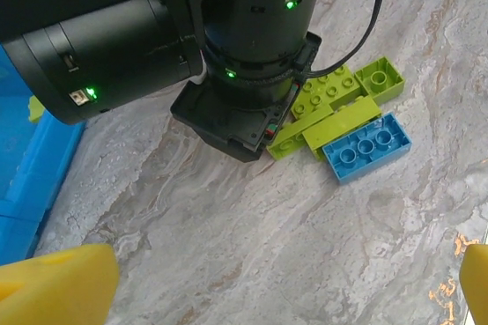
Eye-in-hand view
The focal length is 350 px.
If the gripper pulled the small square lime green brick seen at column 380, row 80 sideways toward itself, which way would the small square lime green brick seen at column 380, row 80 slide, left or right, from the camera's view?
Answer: Left.
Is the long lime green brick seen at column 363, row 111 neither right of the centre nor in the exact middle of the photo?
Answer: No.
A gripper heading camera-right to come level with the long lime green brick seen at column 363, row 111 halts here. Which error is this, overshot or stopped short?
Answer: Stopped short.
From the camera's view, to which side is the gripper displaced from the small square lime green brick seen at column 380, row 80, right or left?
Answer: Left.
